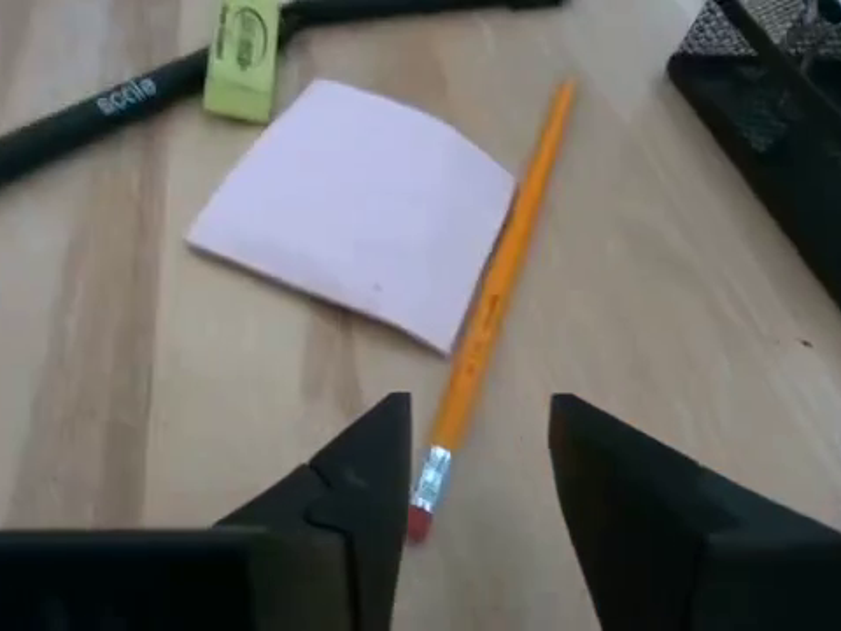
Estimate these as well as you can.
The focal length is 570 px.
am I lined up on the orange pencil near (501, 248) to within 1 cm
no
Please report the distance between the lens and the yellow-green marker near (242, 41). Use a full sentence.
Judging by eye, the yellow-green marker near (242, 41) is 17.8 cm from the camera.
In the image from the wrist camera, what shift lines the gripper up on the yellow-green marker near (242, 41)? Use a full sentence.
Lining up the fingers on the yellow-green marker near (242, 41) means moving them 6.8 cm left and 7.5 cm up.
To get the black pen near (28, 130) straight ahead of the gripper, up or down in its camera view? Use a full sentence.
In the camera picture, the jaws need to travel toward the black pen near (28, 130) by going up.
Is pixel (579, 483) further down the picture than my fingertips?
Yes.
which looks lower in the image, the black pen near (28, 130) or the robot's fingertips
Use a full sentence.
The robot's fingertips are lower in the image.
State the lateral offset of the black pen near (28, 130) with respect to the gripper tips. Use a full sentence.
Taken left-right from the claw, the black pen near (28, 130) is located 11.8 cm left.
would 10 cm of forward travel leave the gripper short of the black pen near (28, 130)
no
